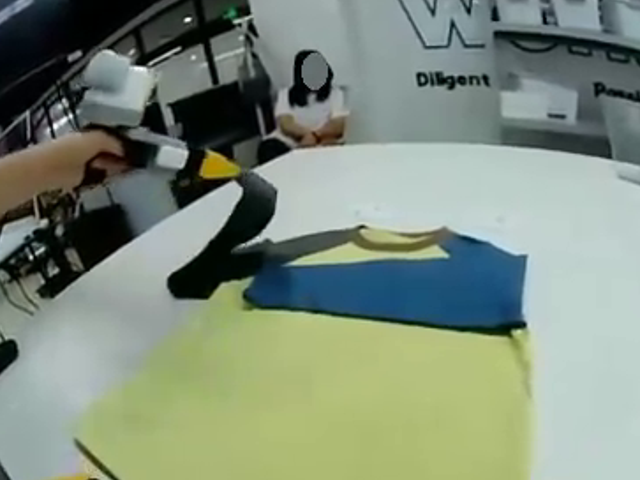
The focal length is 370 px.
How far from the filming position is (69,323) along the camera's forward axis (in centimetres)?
46.4

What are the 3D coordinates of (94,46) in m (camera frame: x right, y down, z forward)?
(-2.807, -2.700, 3.732)

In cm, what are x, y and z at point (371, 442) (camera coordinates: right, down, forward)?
(3.6, 13.3, 22.0)

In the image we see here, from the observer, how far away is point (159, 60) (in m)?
3.682

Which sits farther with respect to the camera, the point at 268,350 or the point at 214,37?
the point at 214,37

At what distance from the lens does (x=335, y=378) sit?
0.923ft

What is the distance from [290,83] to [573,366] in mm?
2580

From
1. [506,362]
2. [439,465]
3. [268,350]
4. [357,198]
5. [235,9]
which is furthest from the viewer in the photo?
[235,9]

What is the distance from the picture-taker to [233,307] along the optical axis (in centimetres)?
40.6

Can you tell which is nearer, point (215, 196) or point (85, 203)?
point (215, 196)

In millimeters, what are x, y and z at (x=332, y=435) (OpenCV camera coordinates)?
(9, 133, 230)

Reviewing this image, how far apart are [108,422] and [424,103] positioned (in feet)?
8.879

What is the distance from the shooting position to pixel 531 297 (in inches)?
13.17

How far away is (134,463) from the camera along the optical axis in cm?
22.4

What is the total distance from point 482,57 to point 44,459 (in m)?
2.839

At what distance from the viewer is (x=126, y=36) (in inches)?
143.54

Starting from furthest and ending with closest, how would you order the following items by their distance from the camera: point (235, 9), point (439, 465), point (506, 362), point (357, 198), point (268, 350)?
point (235, 9) → point (357, 198) → point (268, 350) → point (506, 362) → point (439, 465)

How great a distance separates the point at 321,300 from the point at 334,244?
0.454 feet

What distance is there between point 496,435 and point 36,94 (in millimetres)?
6301

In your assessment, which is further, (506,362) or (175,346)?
(175,346)

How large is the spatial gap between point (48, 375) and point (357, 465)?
1.296 ft

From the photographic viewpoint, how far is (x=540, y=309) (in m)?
0.314

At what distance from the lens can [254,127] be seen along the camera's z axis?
107.76 inches
